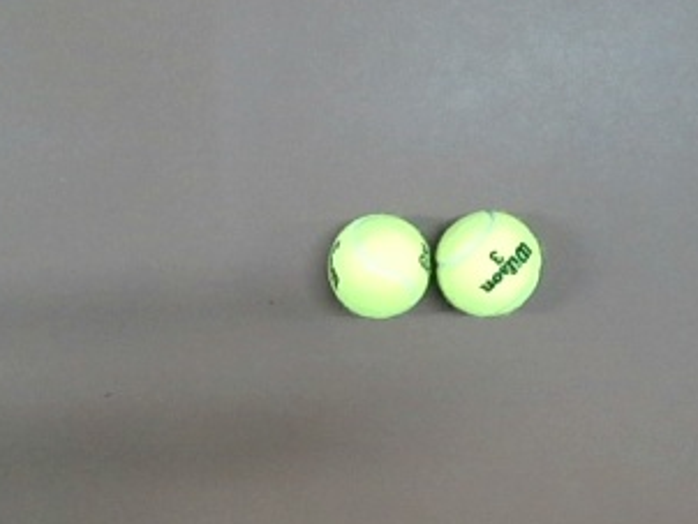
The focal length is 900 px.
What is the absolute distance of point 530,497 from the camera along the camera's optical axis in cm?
63.6

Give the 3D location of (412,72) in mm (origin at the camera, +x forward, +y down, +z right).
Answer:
(606, -126, 43)

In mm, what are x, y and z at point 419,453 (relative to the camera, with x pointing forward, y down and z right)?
(637, 138, 51)

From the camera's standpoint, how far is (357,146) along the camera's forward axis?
0.614 metres

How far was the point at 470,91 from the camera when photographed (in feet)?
1.986

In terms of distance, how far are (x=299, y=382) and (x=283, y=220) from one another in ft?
0.378

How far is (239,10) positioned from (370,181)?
0.143 metres

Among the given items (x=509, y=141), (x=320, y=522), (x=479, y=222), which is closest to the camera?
(x=479, y=222)

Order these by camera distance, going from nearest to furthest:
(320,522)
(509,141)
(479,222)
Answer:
1. (479,222)
2. (509,141)
3. (320,522)

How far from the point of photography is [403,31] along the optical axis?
603 millimetres

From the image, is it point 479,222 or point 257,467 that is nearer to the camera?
point 479,222

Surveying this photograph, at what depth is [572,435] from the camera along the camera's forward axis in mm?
629

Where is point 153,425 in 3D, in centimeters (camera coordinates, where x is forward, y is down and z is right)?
(64.5, 11.9, -14.0)

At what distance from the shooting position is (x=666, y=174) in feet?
1.980

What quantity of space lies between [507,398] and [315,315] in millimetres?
148

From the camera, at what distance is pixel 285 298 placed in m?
0.629

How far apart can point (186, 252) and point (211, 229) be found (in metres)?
0.024

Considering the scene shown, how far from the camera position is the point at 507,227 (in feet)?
1.845

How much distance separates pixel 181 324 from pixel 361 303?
143 millimetres

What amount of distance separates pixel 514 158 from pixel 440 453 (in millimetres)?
215

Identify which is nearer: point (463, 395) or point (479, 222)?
point (479, 222)

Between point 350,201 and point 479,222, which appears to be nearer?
point 479,222

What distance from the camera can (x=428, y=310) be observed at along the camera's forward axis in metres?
0.624
